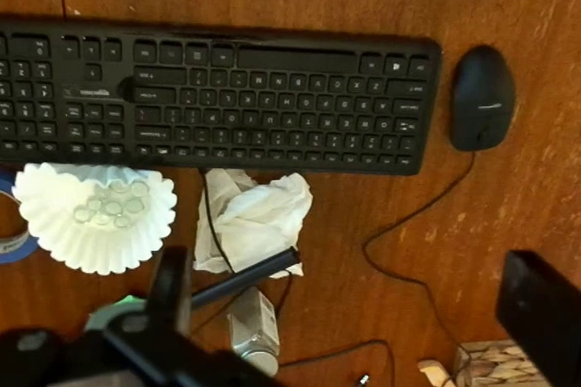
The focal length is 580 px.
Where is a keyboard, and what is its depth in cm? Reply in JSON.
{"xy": [137, 96], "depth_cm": 54.8}
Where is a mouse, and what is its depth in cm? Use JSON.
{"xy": [483, 97], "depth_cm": 56.6}
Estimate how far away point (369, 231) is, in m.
0.67
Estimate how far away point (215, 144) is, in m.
0.57
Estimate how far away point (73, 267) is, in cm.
60.9
